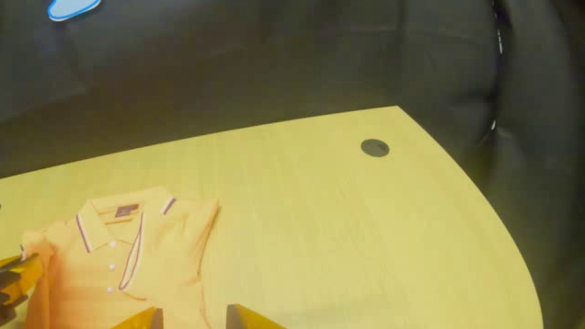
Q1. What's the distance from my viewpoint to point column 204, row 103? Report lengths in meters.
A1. 0.578 m

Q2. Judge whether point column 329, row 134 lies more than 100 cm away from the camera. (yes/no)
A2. no

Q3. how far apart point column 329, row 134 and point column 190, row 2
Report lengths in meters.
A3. 0.396 m

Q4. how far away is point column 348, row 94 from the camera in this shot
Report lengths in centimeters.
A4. 66.1 cm

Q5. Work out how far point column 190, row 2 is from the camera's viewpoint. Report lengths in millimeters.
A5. 443 mm

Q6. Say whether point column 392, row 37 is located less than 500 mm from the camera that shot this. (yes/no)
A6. no

